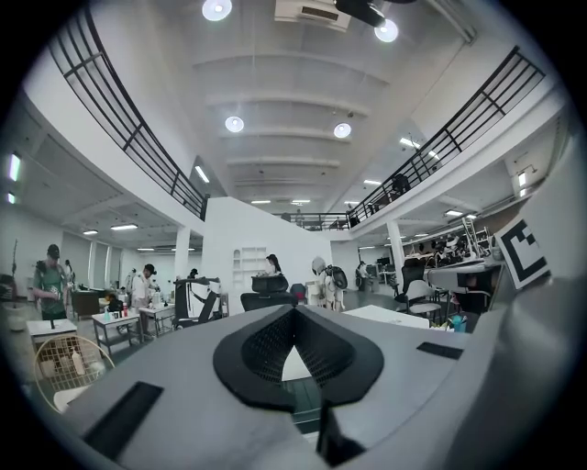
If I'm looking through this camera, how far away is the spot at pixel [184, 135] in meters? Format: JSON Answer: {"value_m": 2.8}
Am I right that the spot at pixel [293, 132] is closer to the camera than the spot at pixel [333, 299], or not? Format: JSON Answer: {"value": false}
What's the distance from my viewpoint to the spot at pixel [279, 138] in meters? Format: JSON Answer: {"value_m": 5.1}
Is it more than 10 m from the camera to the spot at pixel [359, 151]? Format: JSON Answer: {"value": false}
